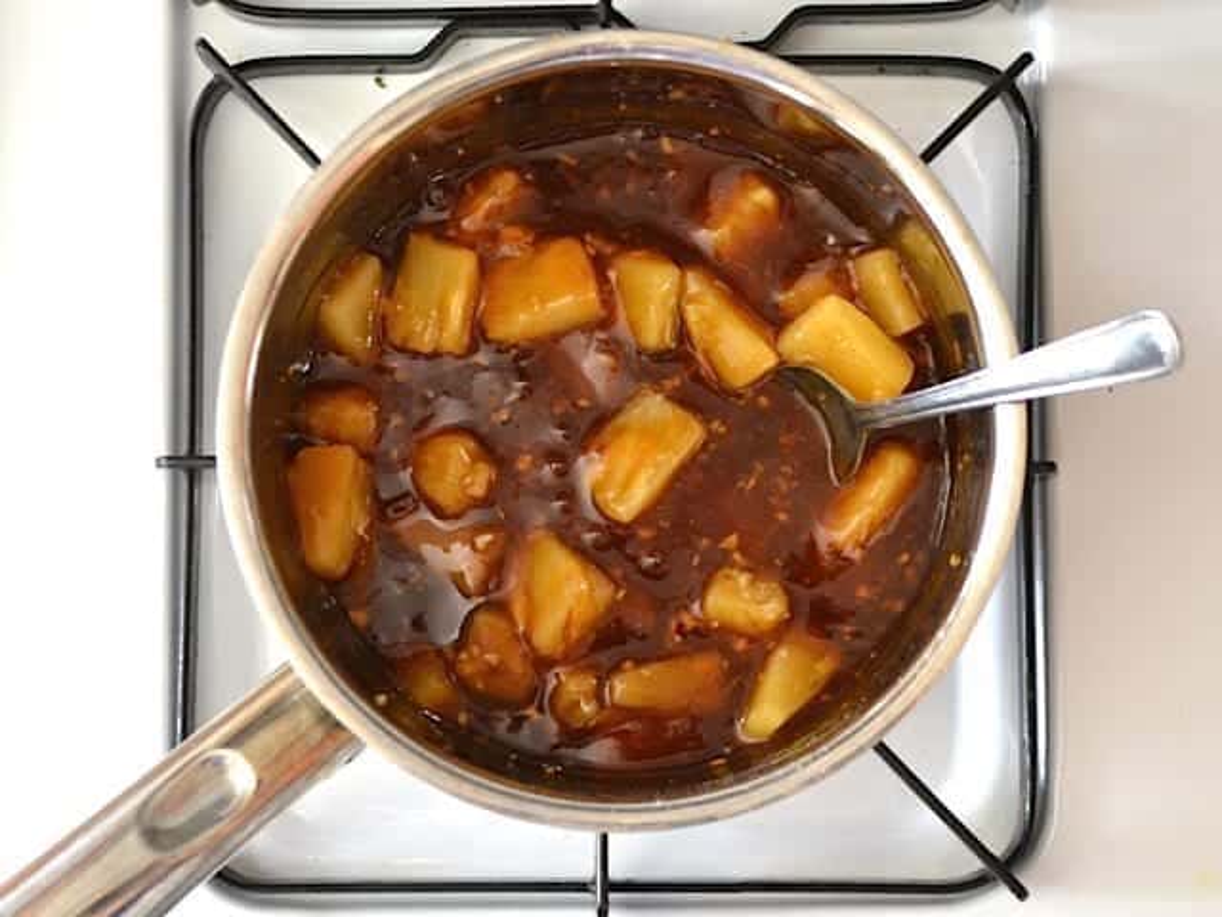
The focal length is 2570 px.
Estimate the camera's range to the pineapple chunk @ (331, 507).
Approximately 64.4 centimeters.

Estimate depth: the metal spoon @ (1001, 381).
Looks like 60.4 centimeters.

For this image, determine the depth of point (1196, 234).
Looks like 69.5 centimeters.

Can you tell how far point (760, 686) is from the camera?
Maybe 65.2 centimeters.

